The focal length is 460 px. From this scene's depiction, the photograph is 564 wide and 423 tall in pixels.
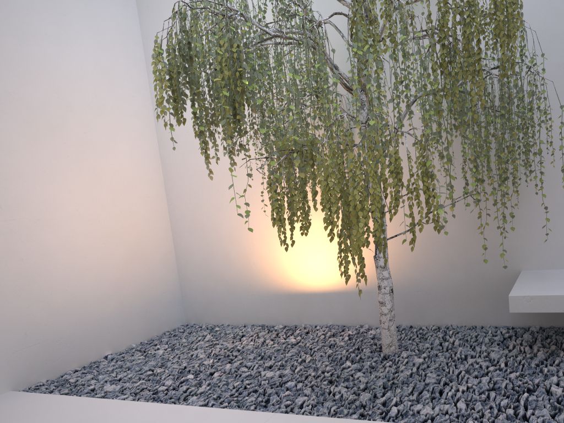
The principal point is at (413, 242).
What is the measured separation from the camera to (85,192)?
3.61 meters

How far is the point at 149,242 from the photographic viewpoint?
413cm

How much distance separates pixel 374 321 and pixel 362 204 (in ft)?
6.67

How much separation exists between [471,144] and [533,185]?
1.11 metres

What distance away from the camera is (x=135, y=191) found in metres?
4.01

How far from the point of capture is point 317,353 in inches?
129

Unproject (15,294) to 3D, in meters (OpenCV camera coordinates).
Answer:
(-2.68, 0.35, 3.13)

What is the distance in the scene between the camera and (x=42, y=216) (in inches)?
130

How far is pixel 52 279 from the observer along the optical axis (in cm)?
336

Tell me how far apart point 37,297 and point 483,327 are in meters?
3.20

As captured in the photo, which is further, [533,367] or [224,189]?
[224,189]

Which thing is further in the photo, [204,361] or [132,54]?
[132,54]

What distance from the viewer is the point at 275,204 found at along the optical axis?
2.22 meters

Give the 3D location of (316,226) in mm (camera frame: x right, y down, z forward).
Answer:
(-796, -138, 3828)

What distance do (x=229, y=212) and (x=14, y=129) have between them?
154 cm

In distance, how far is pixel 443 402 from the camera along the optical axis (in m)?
2.34

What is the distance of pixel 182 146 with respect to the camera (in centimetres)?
416

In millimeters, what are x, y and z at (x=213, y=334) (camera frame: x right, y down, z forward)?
(-1712, 797, 4020)

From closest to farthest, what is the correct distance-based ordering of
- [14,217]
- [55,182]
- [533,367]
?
[533,367]
[14,217]
[55,182]

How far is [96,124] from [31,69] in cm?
54

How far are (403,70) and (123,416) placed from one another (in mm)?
2333

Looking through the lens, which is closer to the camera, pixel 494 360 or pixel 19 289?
pixel 494 360

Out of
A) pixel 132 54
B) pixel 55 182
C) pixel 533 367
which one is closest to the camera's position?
pixel 533 367
